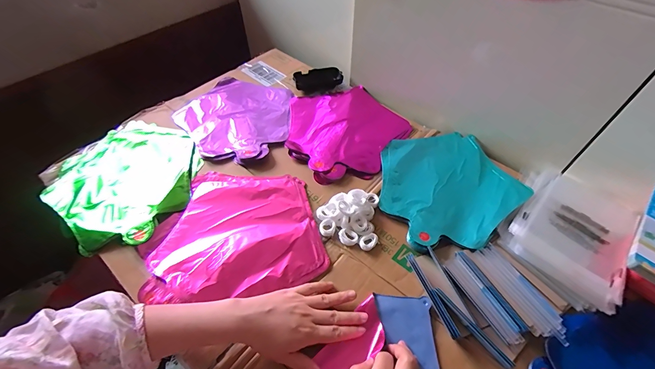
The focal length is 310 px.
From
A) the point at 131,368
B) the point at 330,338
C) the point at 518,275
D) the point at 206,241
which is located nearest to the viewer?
the point at 131,368

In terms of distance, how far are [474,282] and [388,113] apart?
379 mm

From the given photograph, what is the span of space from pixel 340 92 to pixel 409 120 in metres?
0.172

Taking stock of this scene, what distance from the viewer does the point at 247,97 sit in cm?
68.2

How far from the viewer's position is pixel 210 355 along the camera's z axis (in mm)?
392

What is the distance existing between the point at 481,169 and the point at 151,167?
60.4 cm

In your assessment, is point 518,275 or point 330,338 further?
point 518,275

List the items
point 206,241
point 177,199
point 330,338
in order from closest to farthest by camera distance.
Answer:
point 330,338 → point 206,241 → point 177,199

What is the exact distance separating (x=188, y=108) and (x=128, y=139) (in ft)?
0.430

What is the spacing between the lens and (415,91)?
0.637 m

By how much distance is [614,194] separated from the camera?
0.525 meters

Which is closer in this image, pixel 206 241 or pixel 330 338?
pixel 330 338

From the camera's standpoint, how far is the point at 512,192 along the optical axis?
0.520 meters

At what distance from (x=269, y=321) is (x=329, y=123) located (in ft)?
1.297

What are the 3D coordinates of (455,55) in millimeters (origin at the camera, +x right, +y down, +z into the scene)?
(242, -242, 591)

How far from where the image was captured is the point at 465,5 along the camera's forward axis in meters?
0.532

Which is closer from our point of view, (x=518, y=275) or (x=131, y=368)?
(x=131, y=368)

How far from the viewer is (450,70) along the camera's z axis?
608 mm

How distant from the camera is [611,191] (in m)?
0.530

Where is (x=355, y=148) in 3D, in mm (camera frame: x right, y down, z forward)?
(52, -67, 586)

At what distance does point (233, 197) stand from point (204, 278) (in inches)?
5.51

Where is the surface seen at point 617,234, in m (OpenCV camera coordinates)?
(0.435, 0.076, 0.471)

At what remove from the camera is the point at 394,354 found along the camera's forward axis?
1.187 feet
